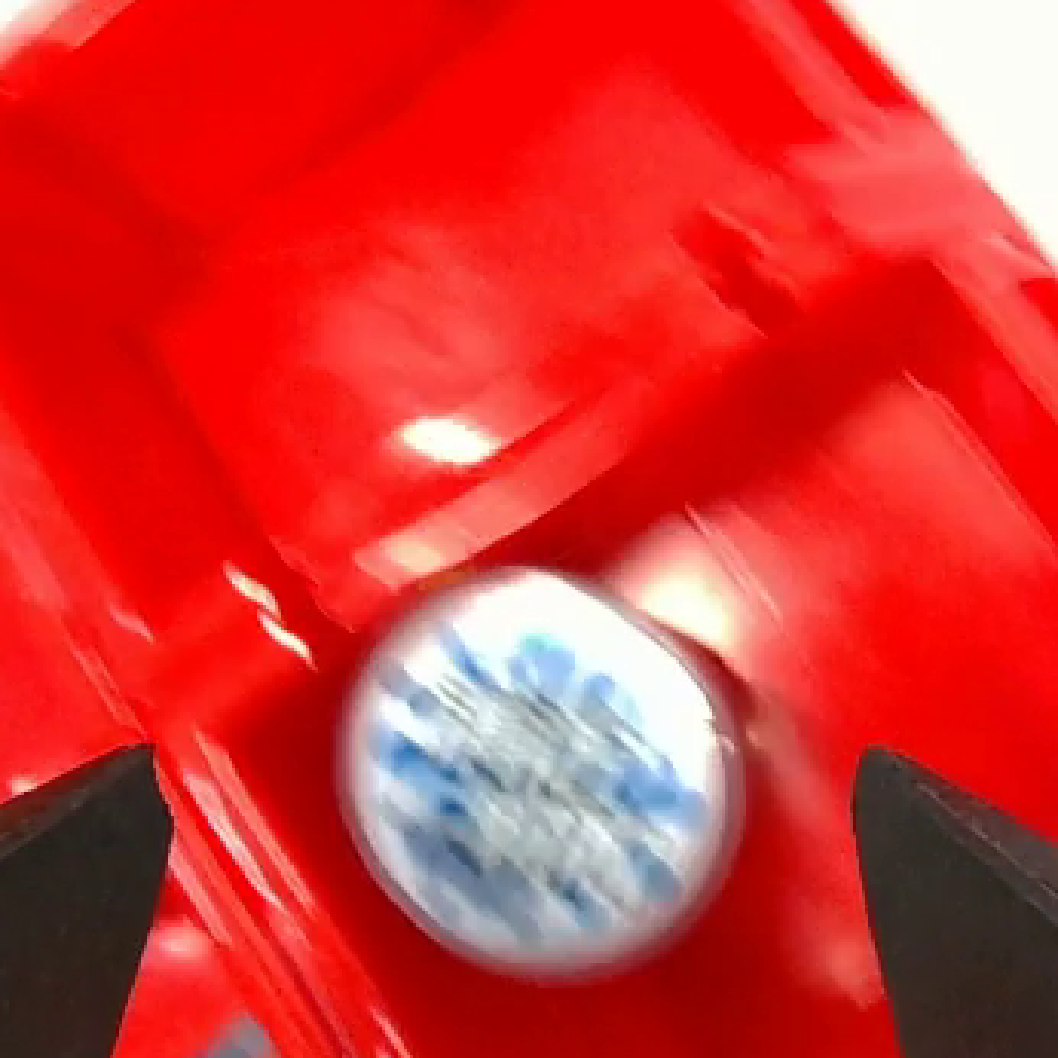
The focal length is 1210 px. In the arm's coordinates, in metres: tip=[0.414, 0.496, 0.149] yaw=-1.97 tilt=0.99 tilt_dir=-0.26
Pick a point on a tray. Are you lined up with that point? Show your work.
Tray: at (7, 665)
Where the gripper would land if it went straight down: (573, 772)
Gap right in the picture ≈ -0.153 m
Gap up in the picture ≈ 0.024 m
Picture right, in the arm's axes = (cos(yaw), sin(yaw)) = (cos(-1.97), sin(-1.97)) = (-0.389, -0.921)
Picture up, in the arm's axes = (-sin(yaw), cos(yaw)) = (0.921, -0.389)
Move = gap right · picture right + gap up · picture up = -0.153 · (-0.389, -0.921) + 0.024 · (0.921, -0.389) = (0.082, 0.132) m
New position = tip + move = (0.414, 0.496) + (0.082, 0.132) = (0.496, 0.628) m
Distance to move = √(0.082² + 0.132²) = 0.155 m
Lined up (within 0.02 m)? 0.155 ≥ 0.02, so no
